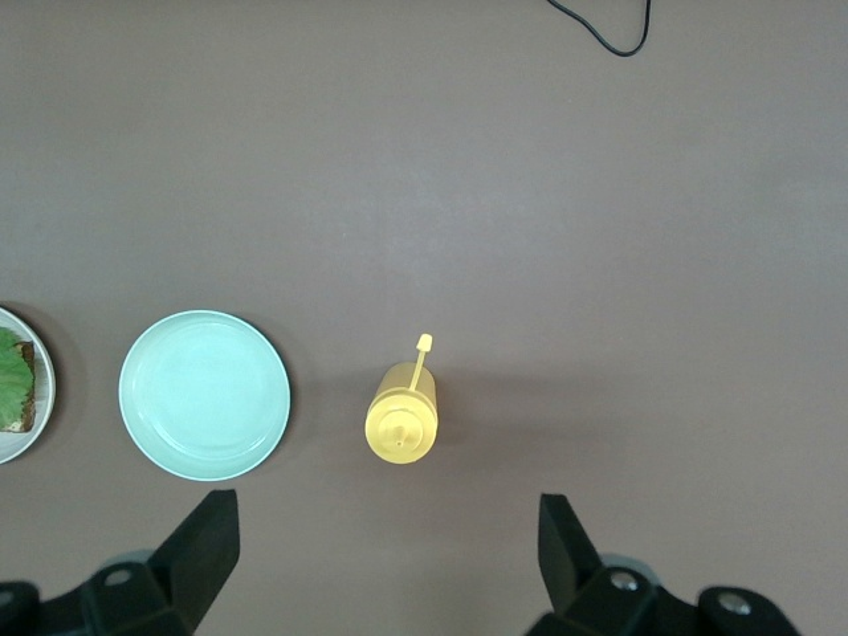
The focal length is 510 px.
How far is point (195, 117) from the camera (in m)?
0.584
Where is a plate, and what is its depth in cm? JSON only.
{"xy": [204, 394], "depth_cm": 60.2}
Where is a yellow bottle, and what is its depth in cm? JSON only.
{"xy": [402, 423], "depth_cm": 43.0}
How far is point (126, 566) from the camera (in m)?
0.117
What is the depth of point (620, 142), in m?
0.575
